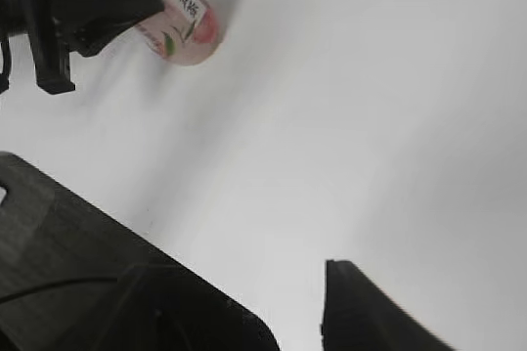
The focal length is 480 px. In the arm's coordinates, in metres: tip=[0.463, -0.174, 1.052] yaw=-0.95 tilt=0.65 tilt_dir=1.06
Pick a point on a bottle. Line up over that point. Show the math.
Bottle: pixel (180, 33)
Going straight down, the gripper lands at: (342, 279)
Gap right in the picture ≈ -0.115 m
Gap up in the picture ≈ 0.198 m
Picture right, in the arm's axes = (cos(yaw), sin(yaw)) = (cos(-0.95), sin(-0.95)) = (0.582, -0.813)
Picture up, in the arm's axes = (-sin(yaw), cos(yaw)) = (0.813, 0.582)
Move = gap right · picture right + gap up · picture up = -0.115 · (0.582, -0.813) + 0.198 · (0.813, 0.582) = (0.094, 0.209) m
New position = tip + move = (0.463, -0.174) + (0.094, 0.209) = (0.557, 0.035) m
Distance to move = √(0.094² + 0.209²) = 0.229 m
Already lined up (within 0.02 m)? 0.229 ≥ 0.02, so no
